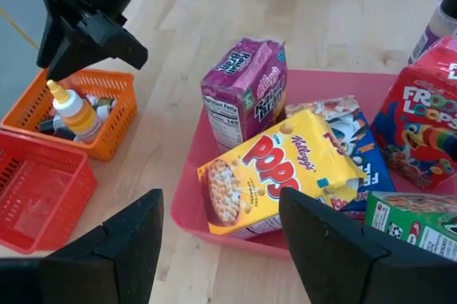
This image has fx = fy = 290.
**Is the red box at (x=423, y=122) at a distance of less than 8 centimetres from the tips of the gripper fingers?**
No.

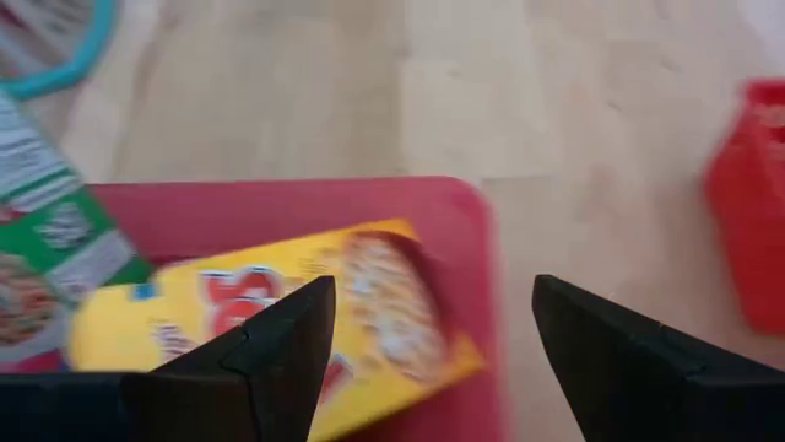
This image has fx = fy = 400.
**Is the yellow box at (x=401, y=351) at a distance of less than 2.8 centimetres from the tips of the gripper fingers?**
No.

